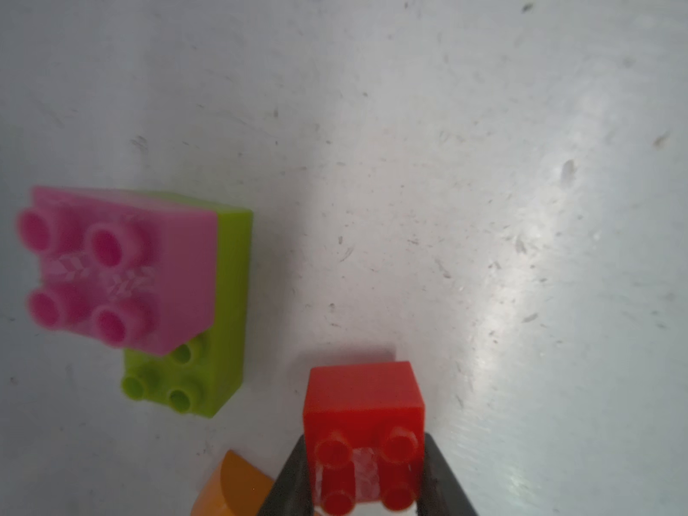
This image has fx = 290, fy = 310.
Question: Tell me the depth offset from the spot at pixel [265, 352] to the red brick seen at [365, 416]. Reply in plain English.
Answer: I'd say -33 mm.

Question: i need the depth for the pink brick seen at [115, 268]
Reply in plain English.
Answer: Roughly 64 mm.

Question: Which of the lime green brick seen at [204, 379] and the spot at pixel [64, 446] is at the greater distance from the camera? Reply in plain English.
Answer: Looks like the spot at pixel [64, 446].

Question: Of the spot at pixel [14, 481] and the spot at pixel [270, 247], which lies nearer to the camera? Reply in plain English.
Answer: The spot at pixel [270, 247], by the look of it.

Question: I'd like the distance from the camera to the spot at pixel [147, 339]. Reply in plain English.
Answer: Close to 68 mm.

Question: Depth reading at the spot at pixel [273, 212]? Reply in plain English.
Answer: Close to 95 mm.

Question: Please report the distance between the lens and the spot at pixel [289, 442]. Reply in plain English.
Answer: About 111 mm.

